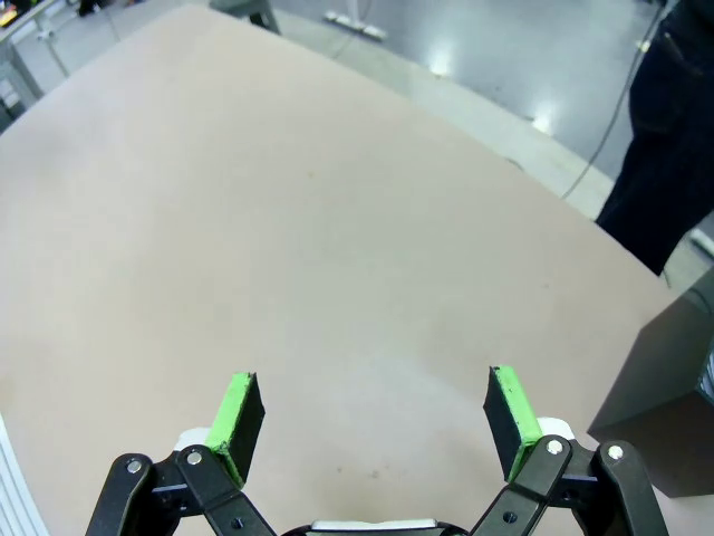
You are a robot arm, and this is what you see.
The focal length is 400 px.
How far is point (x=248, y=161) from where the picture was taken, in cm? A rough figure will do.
43 centimeters
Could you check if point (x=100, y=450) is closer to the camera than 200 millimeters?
nope
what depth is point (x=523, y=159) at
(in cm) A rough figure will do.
160 centimeters
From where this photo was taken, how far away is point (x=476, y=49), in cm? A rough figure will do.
197 centimeters
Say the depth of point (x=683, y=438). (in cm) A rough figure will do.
17 centimeters
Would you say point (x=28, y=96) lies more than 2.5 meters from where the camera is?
nope
